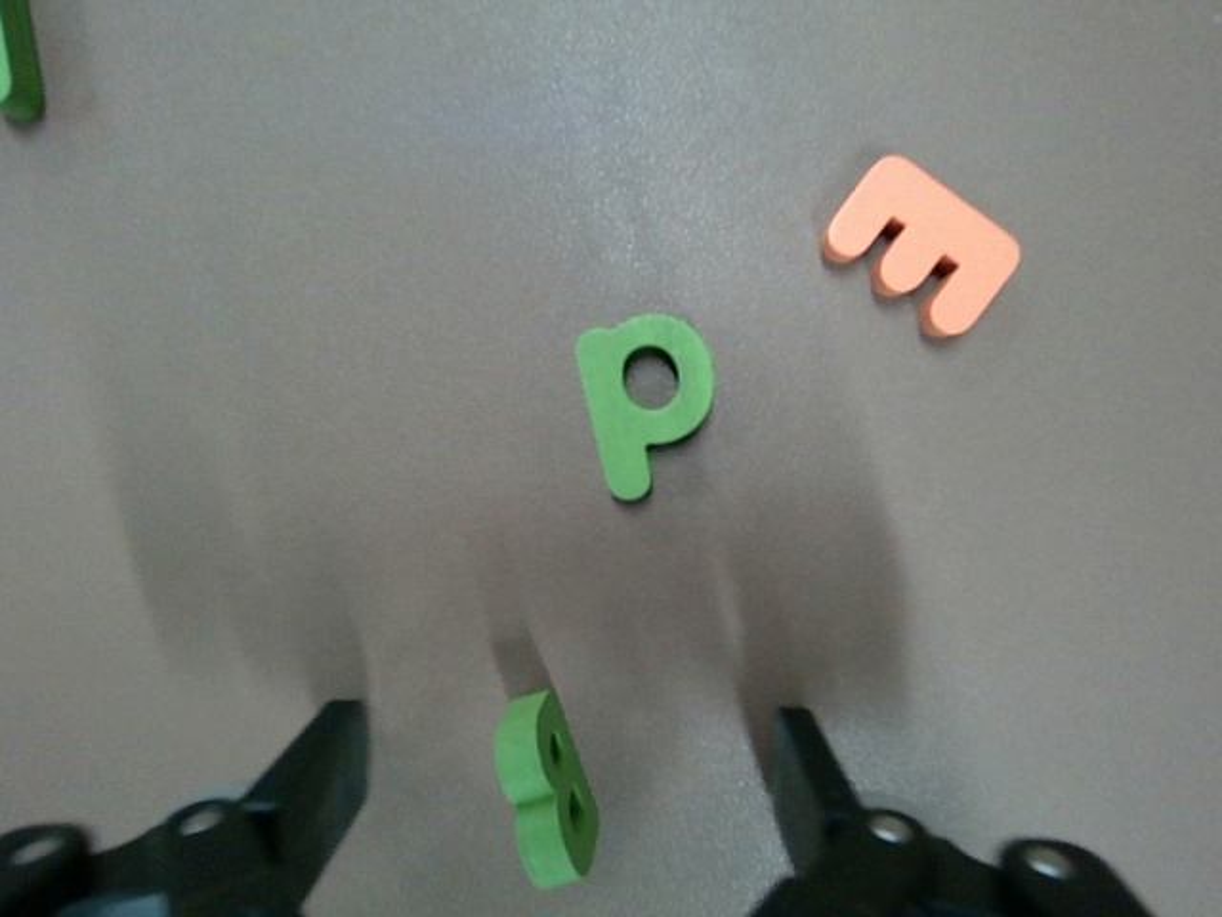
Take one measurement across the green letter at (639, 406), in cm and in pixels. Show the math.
Actual span ≈ 2.3 cm
Edge pixels: (590, 418), (713, 390)
Apparent span = √((713 - 590)² + (418 - 390)²) = 126 px
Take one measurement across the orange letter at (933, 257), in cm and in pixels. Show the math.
Actual span ≈ 3.2 cm
Edge pixels: (850, 194), (990, 301)
Apparent span = √((990 - 850)² + (301 - 194)²) = 176 px
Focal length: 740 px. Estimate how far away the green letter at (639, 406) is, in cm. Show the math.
Distance from the camera = focal length × actual span / apparent span = 740 × 2.3 / 126 = 13.5 cm
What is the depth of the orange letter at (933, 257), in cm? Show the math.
Distance from the camera = focal length × actual span / apparent span = 740 × 3.2 / 176 = 13.5 cm
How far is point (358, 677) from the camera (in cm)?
15.2
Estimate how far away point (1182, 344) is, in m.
0.137
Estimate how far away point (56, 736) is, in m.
0.158
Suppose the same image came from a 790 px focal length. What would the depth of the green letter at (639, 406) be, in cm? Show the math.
Distance from the camera = focal length × actual span / apparent span = 790 × 2.3 / 126 = 14.4 cm
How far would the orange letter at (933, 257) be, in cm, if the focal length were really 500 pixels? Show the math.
Distance from the camera = focal length × actual span / apparent span = 500 × 3.2 / 176 = 9.1 cm
